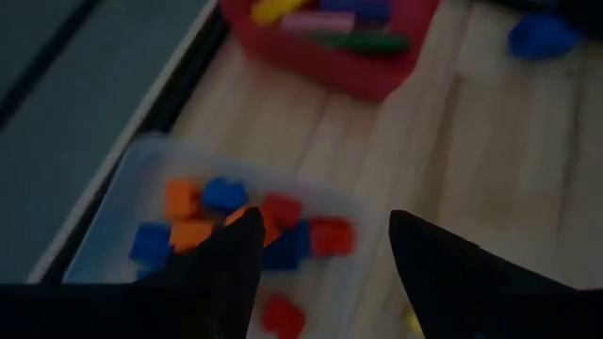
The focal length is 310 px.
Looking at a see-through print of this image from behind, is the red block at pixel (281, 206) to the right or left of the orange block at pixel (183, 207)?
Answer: Left
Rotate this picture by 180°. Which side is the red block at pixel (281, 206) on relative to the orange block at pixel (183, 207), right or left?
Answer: Left
